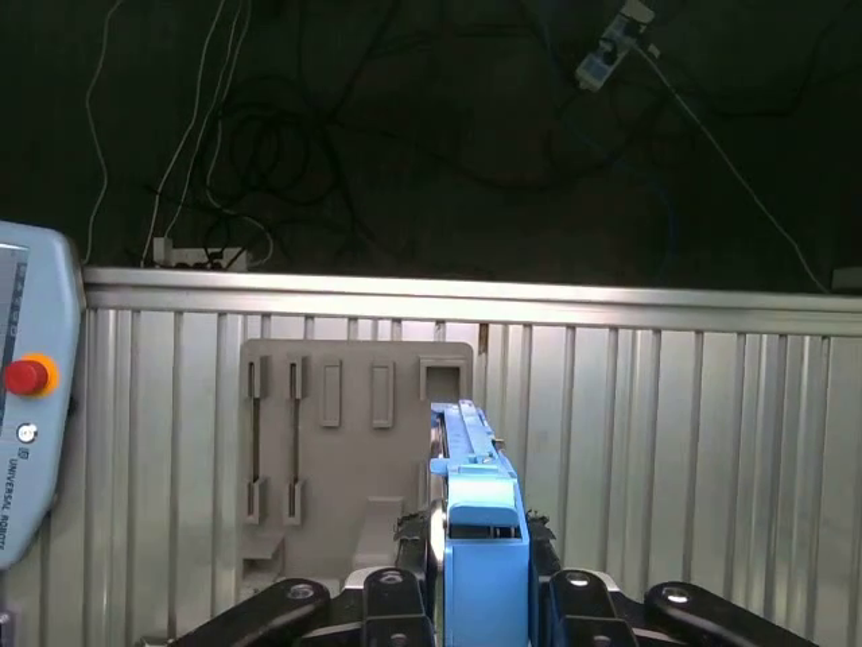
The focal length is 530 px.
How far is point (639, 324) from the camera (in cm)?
48.8
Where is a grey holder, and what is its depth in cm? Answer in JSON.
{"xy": [353, 446], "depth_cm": 47.9}
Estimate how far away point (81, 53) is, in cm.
132.9
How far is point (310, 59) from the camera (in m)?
1.309
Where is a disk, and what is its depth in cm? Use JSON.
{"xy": [437, 533], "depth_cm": 13.6}
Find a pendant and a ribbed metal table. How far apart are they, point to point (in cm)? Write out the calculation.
Pendant: pixel (27, 406), depth ≈ 44.8 cm
Ribbed metal table: pixel (674, 446), depth ≈ 49.1 cm
Offset in the image plane ≈ 57.0 cm
Depth offset = 49.1 - 44.8 = 4.3 cm
Distance = sqrt(offset in the image plane^2 + depth offset^2) = sqrt(57.0^2 + 4.3^2) = 57.2 cm
